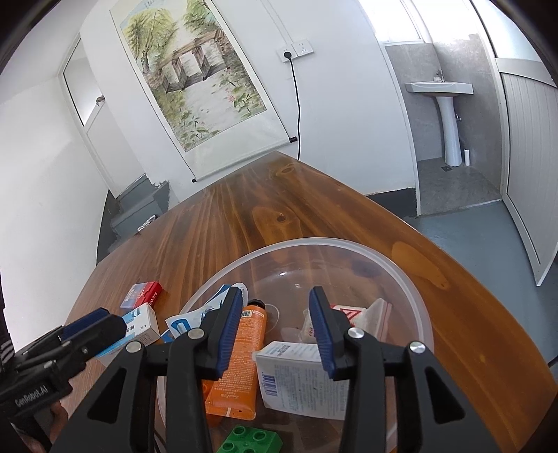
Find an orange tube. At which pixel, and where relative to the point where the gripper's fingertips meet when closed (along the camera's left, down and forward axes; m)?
(240, 359), offset (0.026, 0.050, 0.006)

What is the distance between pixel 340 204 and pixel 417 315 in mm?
215

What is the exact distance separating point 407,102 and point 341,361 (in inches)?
81.71

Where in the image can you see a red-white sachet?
(352, 313)

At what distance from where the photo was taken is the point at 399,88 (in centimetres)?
74.2

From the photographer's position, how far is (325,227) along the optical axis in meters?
0.272

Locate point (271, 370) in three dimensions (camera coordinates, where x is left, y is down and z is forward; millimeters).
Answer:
(2, 79, 111)

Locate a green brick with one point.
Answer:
(249, 440)

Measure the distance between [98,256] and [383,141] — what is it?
2.467 m

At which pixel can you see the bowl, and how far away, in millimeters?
(314, 240), 208 millimeters

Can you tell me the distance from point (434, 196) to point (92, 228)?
9.642 ft

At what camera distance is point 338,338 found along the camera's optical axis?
0.244 feet

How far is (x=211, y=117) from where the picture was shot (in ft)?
3.580

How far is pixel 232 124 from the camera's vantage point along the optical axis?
1.100 m

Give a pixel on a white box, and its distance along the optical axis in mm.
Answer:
(300,376), 103 mm

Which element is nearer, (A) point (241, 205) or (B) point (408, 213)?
(A) point (241, 205)

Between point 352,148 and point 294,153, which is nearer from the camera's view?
point 352,148

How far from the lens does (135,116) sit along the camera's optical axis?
1.137 m

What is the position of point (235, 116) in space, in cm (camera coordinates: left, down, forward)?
(22.3, -68.9, 106.6)

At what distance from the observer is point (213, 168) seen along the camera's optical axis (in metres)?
1.322

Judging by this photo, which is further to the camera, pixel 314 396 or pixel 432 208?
pixel 432 208

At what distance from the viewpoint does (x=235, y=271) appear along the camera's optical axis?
0.229 m
